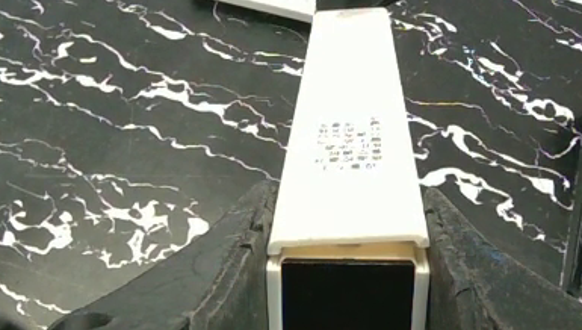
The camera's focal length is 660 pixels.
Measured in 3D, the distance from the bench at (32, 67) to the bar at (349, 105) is 38 cm.
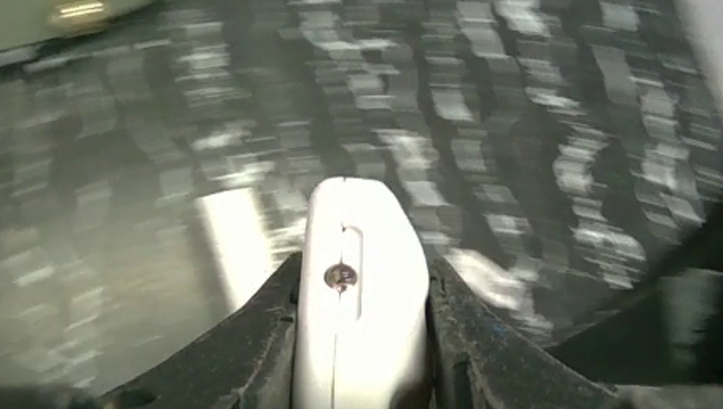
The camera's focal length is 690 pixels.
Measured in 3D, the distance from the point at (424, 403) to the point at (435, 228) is 40 cm.
